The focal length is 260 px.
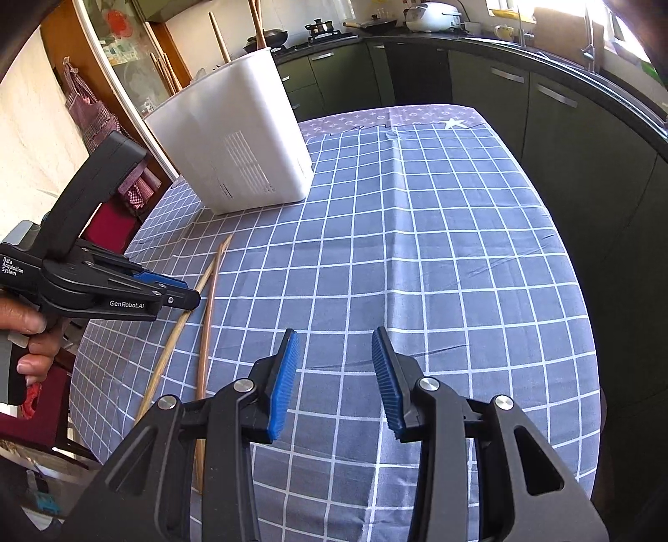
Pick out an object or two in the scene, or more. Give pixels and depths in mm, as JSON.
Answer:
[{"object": "tablecloth", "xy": [439, 259], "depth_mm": 176}]

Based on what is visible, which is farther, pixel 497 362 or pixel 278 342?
pixel 278 342

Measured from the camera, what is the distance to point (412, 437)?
6.5cm

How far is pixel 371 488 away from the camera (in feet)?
0.340

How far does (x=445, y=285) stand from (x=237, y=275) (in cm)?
17.3

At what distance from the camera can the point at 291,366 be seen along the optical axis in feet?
0.318

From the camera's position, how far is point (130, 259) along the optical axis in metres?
0.323

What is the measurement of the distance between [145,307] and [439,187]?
0.840 ft

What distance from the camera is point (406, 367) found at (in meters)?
0.089

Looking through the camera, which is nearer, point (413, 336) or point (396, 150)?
point (413, 336)

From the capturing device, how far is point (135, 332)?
0.224 metres

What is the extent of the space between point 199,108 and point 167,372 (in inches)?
9.20

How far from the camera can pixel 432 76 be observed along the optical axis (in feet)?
2.613

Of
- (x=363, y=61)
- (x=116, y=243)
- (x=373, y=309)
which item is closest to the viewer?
(x=373, y=309)

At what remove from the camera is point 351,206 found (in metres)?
0.232

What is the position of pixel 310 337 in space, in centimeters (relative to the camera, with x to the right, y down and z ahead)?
(-1.4, 4.2, 16.9)

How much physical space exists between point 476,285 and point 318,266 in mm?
119

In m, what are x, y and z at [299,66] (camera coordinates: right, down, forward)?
(-0.204, -1.320, 1.219)
